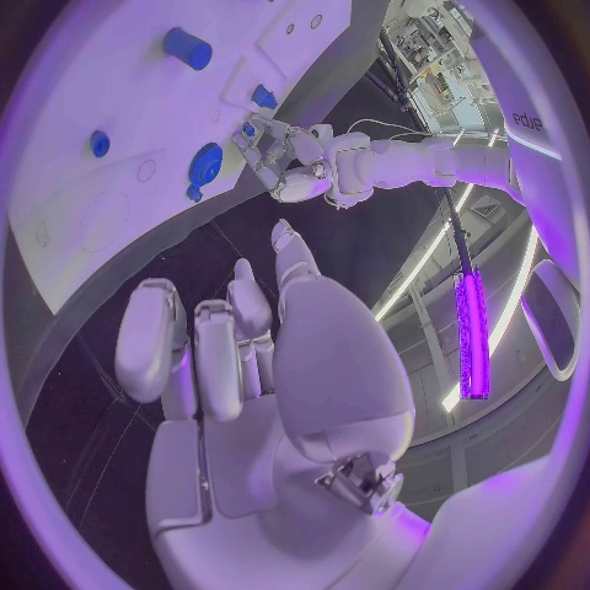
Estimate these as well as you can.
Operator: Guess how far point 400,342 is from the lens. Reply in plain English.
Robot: From where the picture was taken, point 400,342 is about 225.1 cm away.
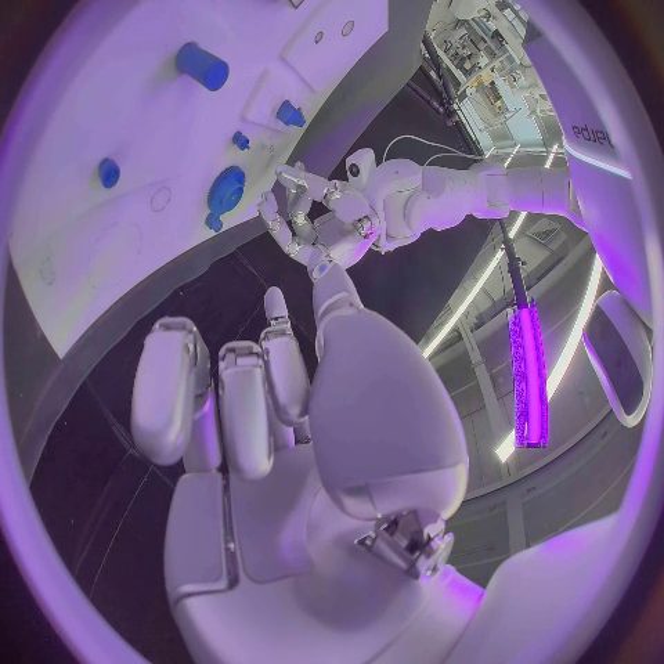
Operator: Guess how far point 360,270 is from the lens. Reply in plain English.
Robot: From where the picture was taken, point 360,270 is about 101.4 cm away.
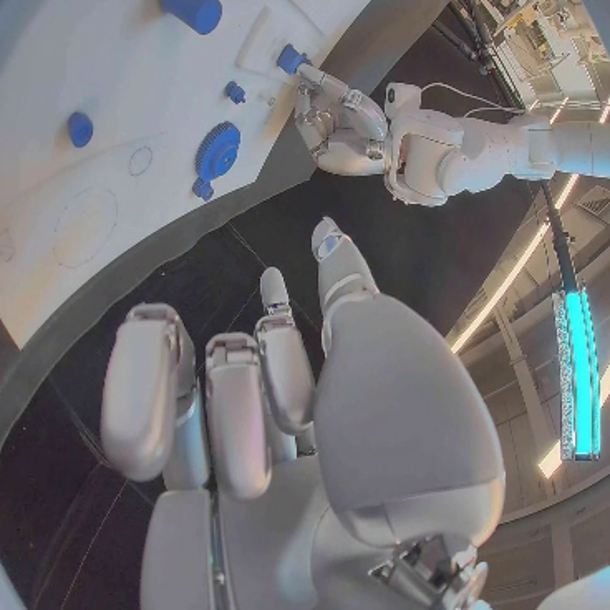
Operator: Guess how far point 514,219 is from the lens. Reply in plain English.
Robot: From where the picture was taken, point 514,219 is about 82.6 cm away.
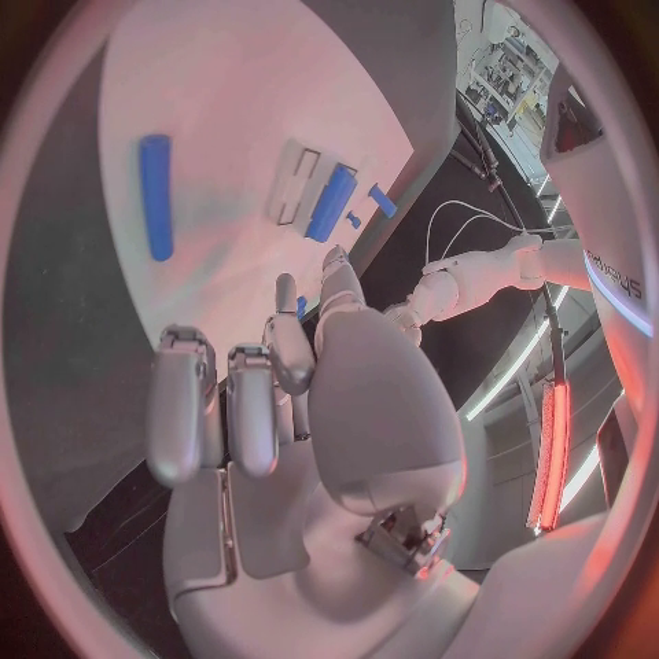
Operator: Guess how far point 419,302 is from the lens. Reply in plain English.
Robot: From where the picture was taken, point 419,302 is about 35.7 cm away.
